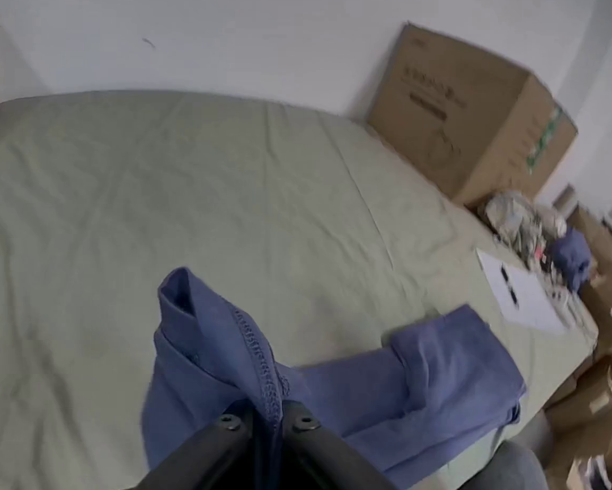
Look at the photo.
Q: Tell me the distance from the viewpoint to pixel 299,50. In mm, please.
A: About 970mm.
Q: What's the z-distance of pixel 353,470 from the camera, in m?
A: About 0.061m.
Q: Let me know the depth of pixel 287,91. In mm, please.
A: About 1072mm.
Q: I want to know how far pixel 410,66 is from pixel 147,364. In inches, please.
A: About 49.2in.
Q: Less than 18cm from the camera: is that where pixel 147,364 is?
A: No.
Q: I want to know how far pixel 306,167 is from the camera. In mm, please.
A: About 687mm.
